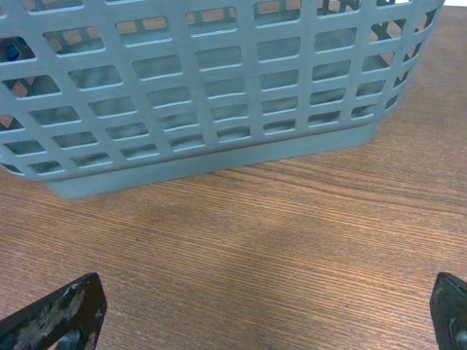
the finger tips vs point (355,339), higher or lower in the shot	higher
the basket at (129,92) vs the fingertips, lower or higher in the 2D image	higher
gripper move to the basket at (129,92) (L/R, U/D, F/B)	left 8.9 centimeters, up 3.6 centimeters, forward 12.8 centimeters
